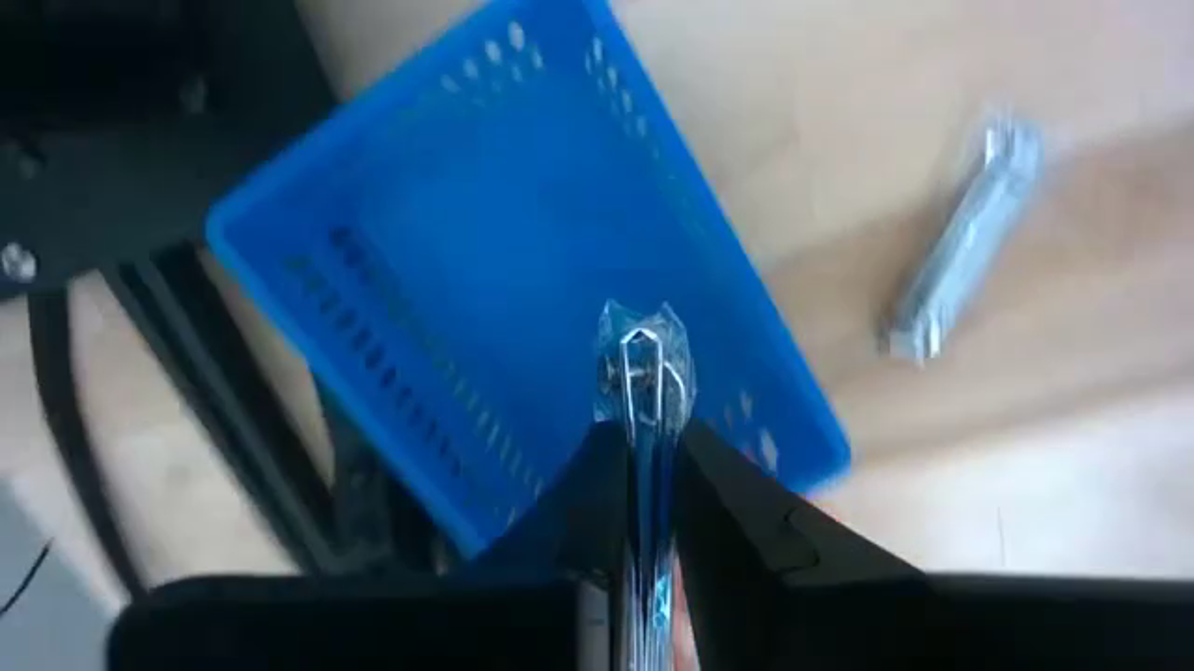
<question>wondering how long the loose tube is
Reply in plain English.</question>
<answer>Best guess, 8.8 centimeters.</answer>
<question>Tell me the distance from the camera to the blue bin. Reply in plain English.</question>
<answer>21.1 centimeters, roughly.</answer>
